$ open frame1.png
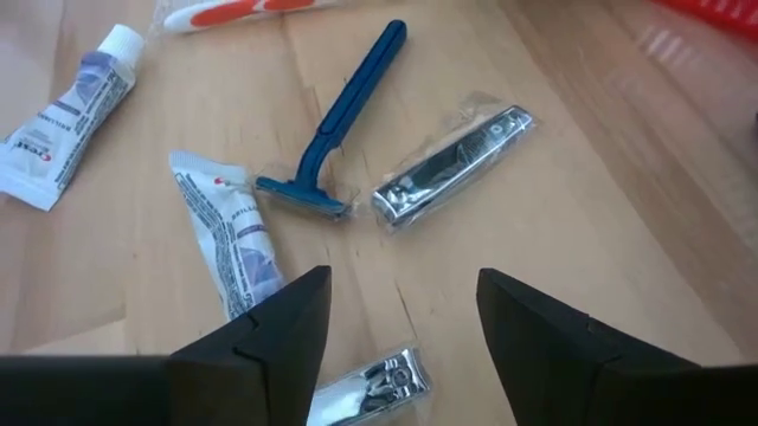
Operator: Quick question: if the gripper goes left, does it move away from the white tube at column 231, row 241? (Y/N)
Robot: N
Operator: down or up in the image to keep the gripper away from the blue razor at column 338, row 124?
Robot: down
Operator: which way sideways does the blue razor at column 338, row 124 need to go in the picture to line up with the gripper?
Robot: right
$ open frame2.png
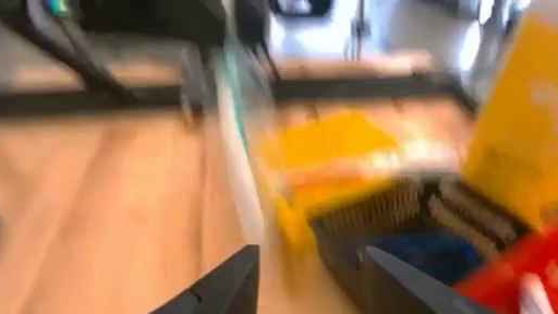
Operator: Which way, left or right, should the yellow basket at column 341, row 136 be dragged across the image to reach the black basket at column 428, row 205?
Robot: right
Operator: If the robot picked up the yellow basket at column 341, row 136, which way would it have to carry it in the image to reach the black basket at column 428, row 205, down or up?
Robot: down
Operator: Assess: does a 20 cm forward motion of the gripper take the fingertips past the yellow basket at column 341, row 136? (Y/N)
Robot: N
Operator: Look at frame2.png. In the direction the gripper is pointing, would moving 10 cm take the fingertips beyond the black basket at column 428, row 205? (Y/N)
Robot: N
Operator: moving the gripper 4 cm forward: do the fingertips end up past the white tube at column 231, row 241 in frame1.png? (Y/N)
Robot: Y
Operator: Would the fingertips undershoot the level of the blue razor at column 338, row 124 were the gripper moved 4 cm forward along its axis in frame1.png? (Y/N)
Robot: Y
